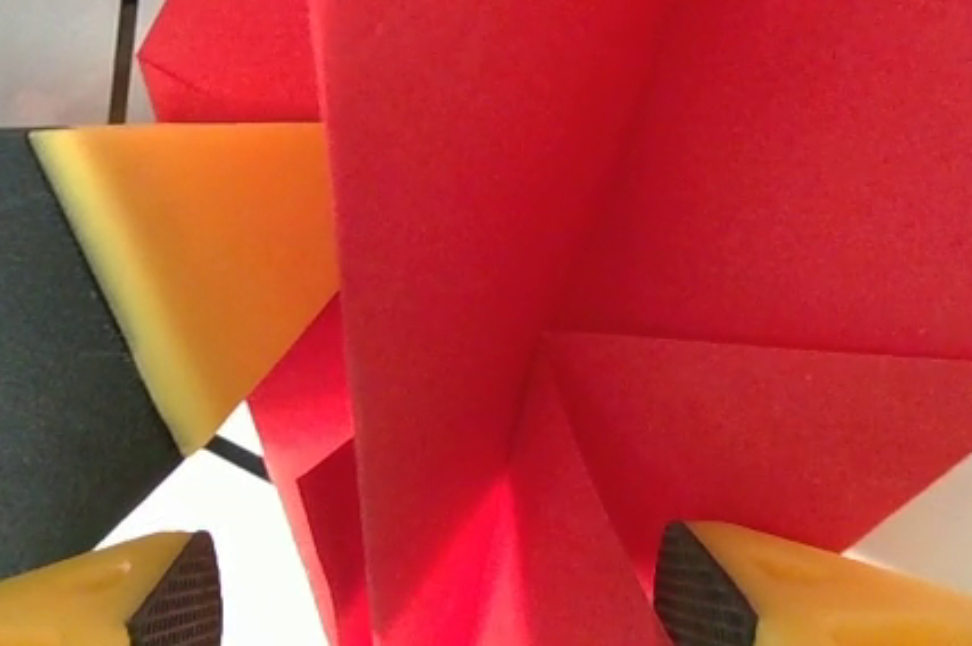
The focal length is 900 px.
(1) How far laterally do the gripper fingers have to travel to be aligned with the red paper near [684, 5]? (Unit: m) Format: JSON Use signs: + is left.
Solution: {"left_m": -0.025}
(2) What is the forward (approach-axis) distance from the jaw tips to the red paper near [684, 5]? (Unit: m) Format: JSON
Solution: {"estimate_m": 0.025}
